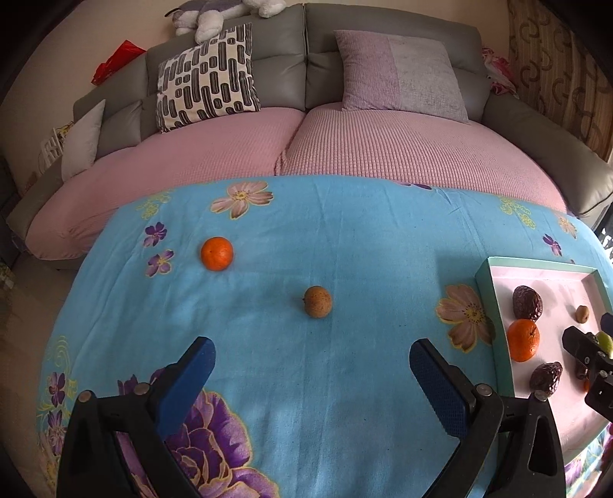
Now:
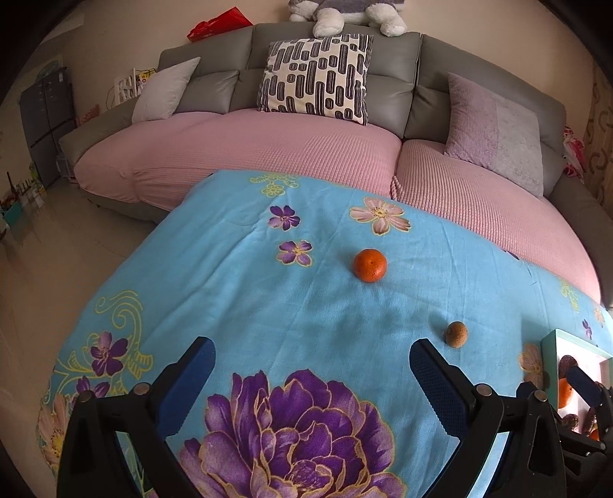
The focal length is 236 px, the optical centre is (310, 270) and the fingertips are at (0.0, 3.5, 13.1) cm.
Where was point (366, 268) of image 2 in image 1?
[207, 258]
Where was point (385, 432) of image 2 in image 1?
[236, 424]
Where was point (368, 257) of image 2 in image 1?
[207, 247]
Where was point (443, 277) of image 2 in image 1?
[307, 239]
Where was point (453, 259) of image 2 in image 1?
[324, 214]
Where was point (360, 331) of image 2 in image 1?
[208, 322]
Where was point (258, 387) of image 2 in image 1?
[133, 388]
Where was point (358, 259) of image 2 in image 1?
[201, 252]
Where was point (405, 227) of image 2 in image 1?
[266, 200]
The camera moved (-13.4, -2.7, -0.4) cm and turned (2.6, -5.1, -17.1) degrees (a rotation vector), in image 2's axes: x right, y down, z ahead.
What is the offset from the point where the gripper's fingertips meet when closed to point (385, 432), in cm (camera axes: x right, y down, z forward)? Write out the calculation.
In image 1: (236, 424)
Lens distortion: too large to triangulate
Estimated depth ~ 14.7 cm
Right of the camera ~ 6.0 cm
Down from the camera ~ 12.9 cm
From the fingertips = (right, down, depth) - fingertips = (6.0, 12.9, 14.7) - (0.0, 3.5, 13.1) = (6.0, 9.4, 1.6) cm
Between the fingers? no
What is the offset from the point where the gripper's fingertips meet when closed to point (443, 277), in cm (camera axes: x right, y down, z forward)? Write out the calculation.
In image 1: (307, 239)
Lens distortion: too large to triangulate
Estimated depth ~ 25.2 cm
Right of the camera ~ 16.1 cm
Down from the camera ~ 0.9 cm
From the fingertips = (right, down, depth) - fingertips = (16.1, 0.9, 25.2) - (0.0, 3.5, 13.1) = (16.1, -2.6, 12.1) cm
Between the fingers? no
